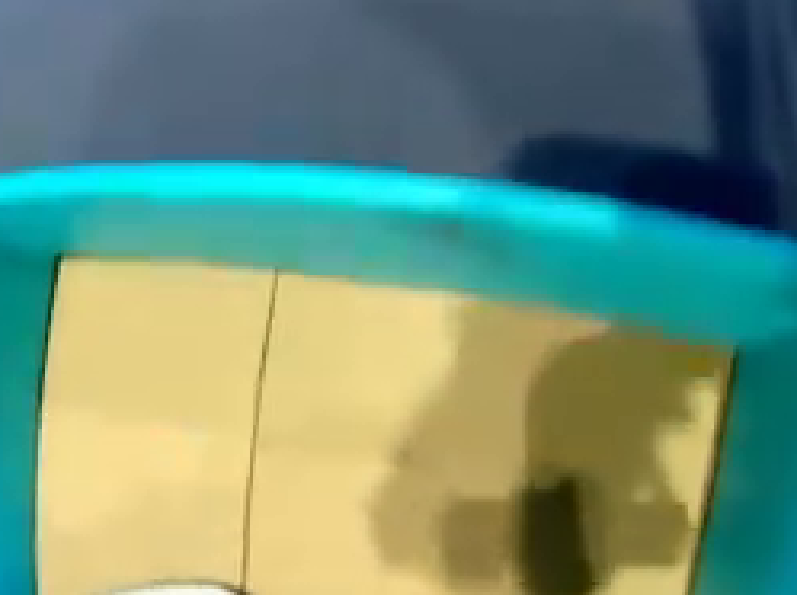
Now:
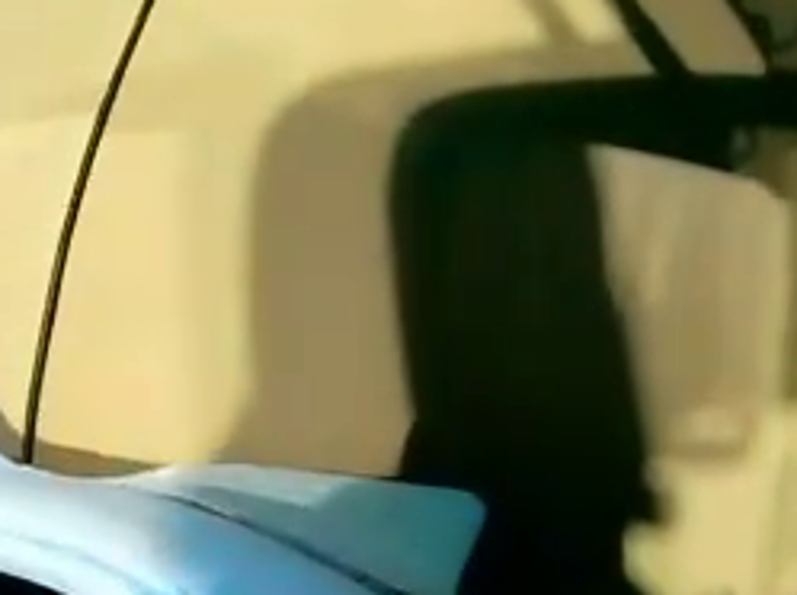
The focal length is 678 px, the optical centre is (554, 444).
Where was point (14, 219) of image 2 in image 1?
[204, 492]
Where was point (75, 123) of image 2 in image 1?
[234, 433]
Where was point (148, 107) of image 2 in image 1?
[289, 419]
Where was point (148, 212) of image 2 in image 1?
[301, 508]
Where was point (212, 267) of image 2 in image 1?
[347, 547]
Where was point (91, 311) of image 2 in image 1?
[274, 561]
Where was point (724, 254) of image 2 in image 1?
[625, 551]
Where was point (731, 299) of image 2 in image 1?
[626, 576]
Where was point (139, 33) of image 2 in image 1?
[264, 370]
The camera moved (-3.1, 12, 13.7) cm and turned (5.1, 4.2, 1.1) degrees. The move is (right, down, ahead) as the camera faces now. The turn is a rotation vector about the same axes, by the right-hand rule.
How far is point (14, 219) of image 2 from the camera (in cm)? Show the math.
In image 1: (204, 492)
Lens distortion: too large to triangulate
Depth by eye ~ 14.6 cm
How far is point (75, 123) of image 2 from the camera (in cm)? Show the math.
In image 1: (234, 433)
Lens distortion: too large to triangulate
Depth by eye ~ 14.8 cm
